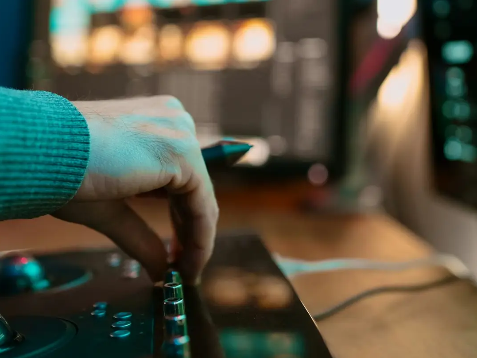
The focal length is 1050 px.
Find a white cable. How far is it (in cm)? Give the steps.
Location: (370, 263)
Edges: (276, 263), (463, 263)
Span in pixels = 463 - 276 = 187 px
Real span ≈ 16.2 cm
Depth = focal length × real span / span in pixels = 1050 × 16.2 / 187 = 91.0 cm
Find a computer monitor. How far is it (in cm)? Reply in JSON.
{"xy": [207, 26], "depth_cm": 129.0}
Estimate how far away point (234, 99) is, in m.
1.264
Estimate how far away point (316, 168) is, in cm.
120.5
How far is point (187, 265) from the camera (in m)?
0.716
